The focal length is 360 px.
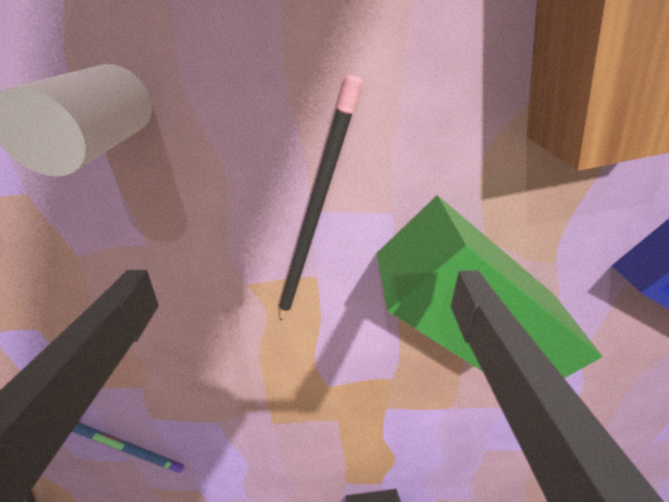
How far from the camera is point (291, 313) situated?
22.4cm

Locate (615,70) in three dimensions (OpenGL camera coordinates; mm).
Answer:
(87, 56, -113)

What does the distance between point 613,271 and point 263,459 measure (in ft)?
0.987

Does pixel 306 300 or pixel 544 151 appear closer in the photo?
pixel 544 151

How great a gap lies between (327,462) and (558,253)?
10.16 inches

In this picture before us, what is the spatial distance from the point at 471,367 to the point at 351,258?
0.126m

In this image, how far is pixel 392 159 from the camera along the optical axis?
171 mm

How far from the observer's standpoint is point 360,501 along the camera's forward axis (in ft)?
1.149

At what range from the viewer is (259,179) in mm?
175

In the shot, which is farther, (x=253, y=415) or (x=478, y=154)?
(x=253, y=415)

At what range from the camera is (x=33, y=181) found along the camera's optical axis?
175 mm

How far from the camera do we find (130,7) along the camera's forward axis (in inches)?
5.40

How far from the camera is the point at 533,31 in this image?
0.143 metres

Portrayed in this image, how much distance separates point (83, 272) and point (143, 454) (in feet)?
0.607

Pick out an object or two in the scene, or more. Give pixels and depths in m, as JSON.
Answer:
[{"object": "cylinder", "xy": [71, 117], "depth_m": 0.110}, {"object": "pen", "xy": [321, 187], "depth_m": 0.170}, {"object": "block", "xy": [431, 281], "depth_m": 0.151}]

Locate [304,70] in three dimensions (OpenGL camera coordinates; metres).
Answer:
(-0.012, 0.074, -0.149)

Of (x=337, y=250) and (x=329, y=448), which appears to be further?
(x=329, y=448)

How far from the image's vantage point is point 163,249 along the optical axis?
197 mm
